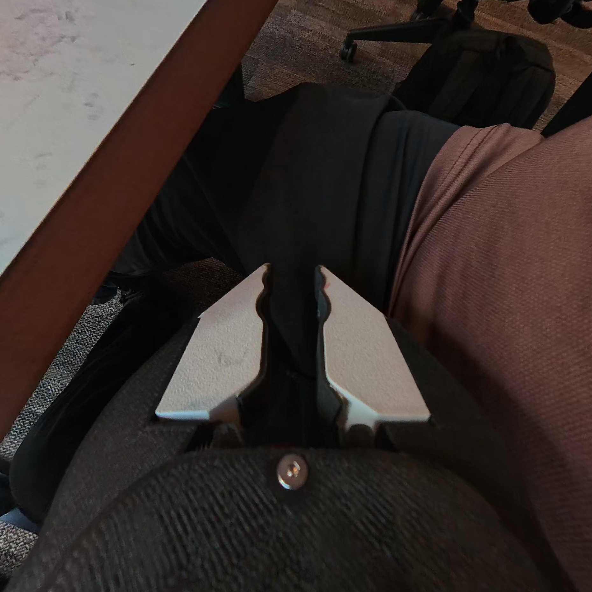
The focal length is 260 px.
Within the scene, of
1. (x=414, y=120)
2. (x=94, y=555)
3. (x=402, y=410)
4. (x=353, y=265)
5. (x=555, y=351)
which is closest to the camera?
(x=94, y=555)

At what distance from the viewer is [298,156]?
0.652 feet

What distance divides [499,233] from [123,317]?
1.735 ft

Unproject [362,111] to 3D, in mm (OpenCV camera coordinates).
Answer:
(54, -151, 207)

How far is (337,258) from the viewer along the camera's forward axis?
178 millimetres

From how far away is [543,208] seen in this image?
0.376ft

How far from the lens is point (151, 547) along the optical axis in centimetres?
4.1

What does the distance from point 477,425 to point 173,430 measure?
72 millimetres

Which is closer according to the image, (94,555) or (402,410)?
(94,555)

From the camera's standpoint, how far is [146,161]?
3.67 inches

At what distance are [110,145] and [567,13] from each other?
1163 mm

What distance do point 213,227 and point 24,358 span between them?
0.604 feet

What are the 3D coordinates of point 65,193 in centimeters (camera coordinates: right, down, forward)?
(-6.4, -2.9, 7.1)

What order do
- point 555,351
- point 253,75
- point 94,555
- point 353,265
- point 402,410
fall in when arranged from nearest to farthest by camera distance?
point 94,555 < point 402,410 < point 555,351 < point 353,265 < point 253,75

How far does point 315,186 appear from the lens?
0.192 metres

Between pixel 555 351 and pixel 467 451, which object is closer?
pixel 467 451

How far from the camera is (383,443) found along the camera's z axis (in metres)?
0.063

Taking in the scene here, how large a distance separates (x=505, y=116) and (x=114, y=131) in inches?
29.22

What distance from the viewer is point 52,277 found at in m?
0.076

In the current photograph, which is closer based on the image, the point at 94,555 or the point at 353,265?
the point at 94,555

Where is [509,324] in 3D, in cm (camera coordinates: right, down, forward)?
(8.9, 1.2, 10.7)

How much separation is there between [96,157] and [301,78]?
1.192 m

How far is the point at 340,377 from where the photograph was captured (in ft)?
0.240
